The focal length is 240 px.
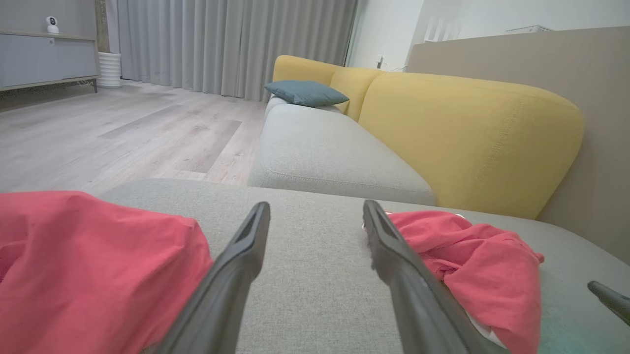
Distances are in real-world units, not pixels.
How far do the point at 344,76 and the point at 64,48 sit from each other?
2318 mm

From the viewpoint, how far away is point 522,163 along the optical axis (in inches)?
24.66

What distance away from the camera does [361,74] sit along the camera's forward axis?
5.788 ft

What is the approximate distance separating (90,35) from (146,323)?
145.08 inches

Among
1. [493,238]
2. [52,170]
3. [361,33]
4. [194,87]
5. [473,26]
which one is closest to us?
[493,238]

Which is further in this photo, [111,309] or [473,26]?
[473,26]

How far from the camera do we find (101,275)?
0.500 feet

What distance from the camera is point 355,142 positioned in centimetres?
94.2

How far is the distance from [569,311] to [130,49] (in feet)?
14.275

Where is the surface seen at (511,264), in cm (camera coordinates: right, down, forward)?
(19.6, 7.7, 23.3)

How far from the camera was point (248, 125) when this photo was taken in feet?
7.393

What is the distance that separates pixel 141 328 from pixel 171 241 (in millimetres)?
64

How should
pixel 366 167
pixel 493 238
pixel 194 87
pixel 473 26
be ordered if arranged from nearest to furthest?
pixel 493 238
pixel 366 167
pixel 473 26
pixel 194 87

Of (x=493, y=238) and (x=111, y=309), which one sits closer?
(x=111, y=309)

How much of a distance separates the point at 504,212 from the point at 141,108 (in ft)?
8.656

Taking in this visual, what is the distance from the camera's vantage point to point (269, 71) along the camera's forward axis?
3360mm

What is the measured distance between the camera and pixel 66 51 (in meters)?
1.826

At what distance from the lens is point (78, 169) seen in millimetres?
1046

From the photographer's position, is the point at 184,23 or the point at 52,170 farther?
the point at 184,23

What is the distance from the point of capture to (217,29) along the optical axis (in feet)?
10.012

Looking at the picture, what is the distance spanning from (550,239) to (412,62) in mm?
1549

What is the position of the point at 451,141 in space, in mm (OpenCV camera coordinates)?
(434, -147, 757)

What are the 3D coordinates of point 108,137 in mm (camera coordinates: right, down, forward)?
(-1246, -300, 1407)
